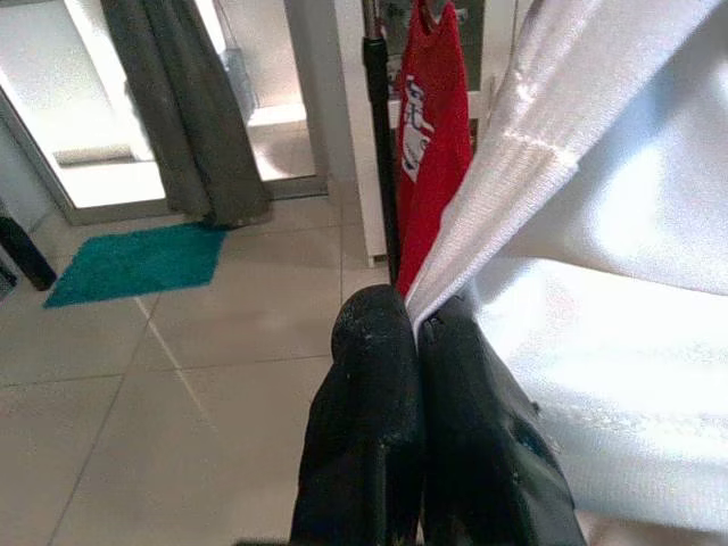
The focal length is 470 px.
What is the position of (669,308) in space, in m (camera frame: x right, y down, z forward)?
(0.064, 0.007, 0.097)

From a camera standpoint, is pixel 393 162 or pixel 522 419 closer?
pixel 522 419

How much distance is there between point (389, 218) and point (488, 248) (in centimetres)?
62.0

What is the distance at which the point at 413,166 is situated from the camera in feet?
2.054

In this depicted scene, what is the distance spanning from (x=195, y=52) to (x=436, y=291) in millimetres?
1283

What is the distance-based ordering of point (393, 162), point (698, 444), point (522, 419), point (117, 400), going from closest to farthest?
point (522, 419) → point (698, 444) → point (393, 162) → point (117, 400)

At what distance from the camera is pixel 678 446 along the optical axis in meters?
0.086

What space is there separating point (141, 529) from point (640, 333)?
101.7 centimetres

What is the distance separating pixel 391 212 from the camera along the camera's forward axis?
0.679 metres

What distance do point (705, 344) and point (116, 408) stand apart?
3.898 ft

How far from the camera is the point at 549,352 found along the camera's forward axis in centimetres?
9.4

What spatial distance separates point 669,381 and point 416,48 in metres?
0.552

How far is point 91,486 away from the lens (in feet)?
3.032

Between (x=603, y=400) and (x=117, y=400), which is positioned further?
(x=117, y=400)

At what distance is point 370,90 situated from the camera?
1.906 ft

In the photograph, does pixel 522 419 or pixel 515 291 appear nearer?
pixel 522 419

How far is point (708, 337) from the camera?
94 mm

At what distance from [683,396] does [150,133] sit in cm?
141.0

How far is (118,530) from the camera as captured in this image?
860 mm

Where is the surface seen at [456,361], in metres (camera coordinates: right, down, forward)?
(0.013, 0.013, 0.068)

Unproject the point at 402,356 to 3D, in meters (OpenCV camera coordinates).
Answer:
(0.005, 0.012, 0.068)

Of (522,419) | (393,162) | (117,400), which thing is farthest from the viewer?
(117,400)

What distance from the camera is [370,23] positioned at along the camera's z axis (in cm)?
53.1
